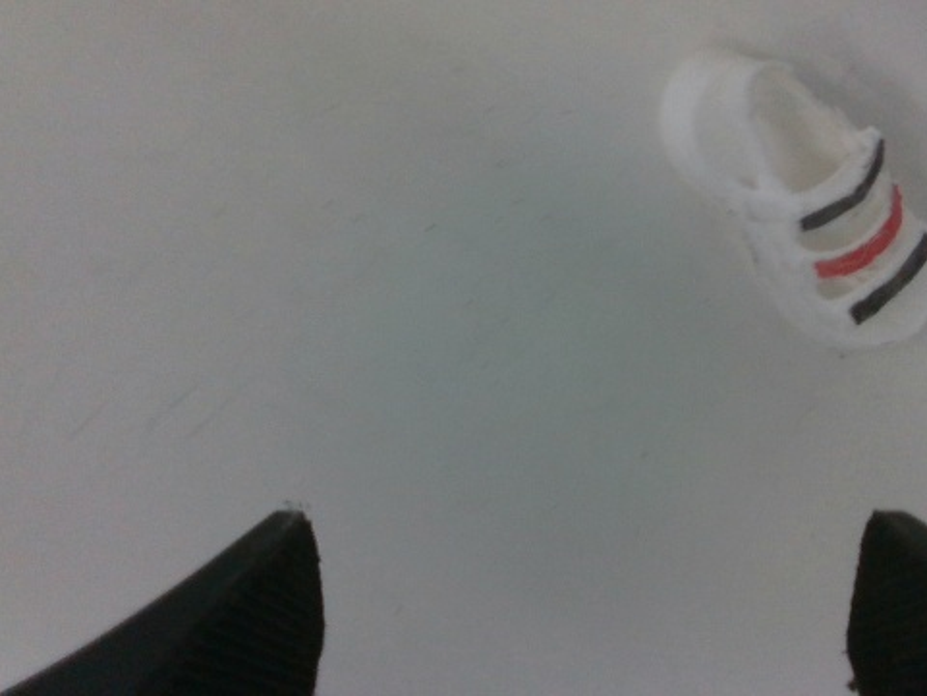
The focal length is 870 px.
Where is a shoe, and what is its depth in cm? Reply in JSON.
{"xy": [812, 194], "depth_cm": 27.5}
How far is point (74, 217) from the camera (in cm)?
28.3
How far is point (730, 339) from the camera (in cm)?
33.1
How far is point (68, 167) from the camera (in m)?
0.282
